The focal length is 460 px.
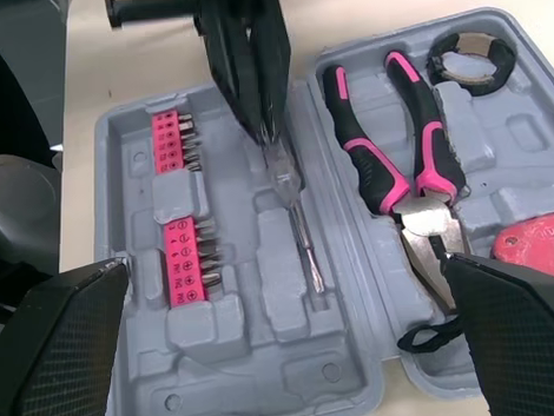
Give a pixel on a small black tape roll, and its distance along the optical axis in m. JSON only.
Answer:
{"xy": [470, 59], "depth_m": 0.274}

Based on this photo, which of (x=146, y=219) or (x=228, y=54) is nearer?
(x=228, y=54)

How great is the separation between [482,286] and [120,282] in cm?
7.1

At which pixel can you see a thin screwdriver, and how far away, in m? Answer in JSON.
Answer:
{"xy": [302, 232], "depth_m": 0.224}

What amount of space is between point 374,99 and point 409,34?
45 millimetres

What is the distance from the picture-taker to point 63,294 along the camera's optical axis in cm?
7.0

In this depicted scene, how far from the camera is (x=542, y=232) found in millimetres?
206

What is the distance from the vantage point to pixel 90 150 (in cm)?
28.4

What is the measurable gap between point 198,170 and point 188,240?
0.04 m

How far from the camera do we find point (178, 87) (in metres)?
0.30

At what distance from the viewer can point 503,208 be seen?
8.69 inches

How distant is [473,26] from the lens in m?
0.28

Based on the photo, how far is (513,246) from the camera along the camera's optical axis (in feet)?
0.68

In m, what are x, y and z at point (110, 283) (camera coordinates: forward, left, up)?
(0.086, 0.032, -0.015)

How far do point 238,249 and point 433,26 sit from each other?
172mm

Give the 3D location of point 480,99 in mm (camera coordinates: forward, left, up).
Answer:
(261, -109, 59)

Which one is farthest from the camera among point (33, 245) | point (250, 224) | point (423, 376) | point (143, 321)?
point (33, 245)

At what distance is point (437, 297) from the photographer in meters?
0.20

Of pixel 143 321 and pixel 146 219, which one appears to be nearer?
pixel 143 321
